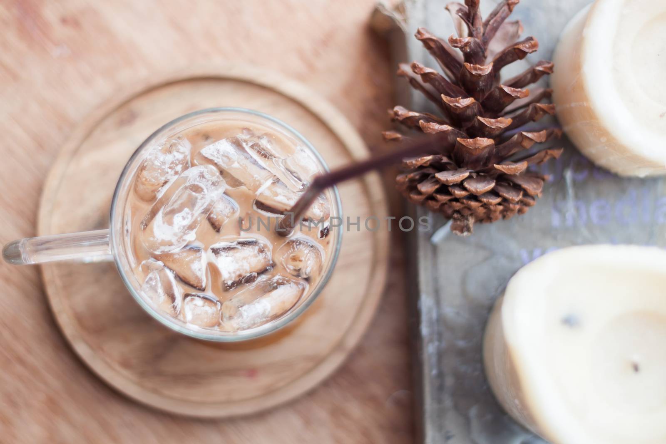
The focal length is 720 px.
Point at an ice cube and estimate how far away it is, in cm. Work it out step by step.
Location: (182, 209)
Opposite edges: (148, 249), (215, 169)
Size in the image = √((215 − 148)² + (249 − 169)²) = 104 px
True size ≈ 4.0 cm
Depth = focal length × true size / size in the image = 720 × 4.0 / 104 = 27.7 cm
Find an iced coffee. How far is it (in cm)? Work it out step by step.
Location: (225, 225)
Opposite edges: (225, 331), (229, 119)
Size in the image = √((229 − 225)² + (331 − 119)²) = 212 px
True size ≈ 8.2 cm
Depth = focal length × true size / size in the image = 720 × 8.2 / 212 = 27.8 cm
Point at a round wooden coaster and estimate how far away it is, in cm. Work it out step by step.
Location: (160, 347)
Opposite edges: (146, 83), (261, 408)
Size in the image = √((261 − 146)² + (408 − 83)²) = 345 px
True size ≈ 14.6 cm
Depth = focal length × true size / size in the image = 720 × 14.6 / 345 = 30.5 cm
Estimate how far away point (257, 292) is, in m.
0.277
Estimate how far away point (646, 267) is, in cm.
27.0
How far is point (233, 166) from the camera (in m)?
0.279
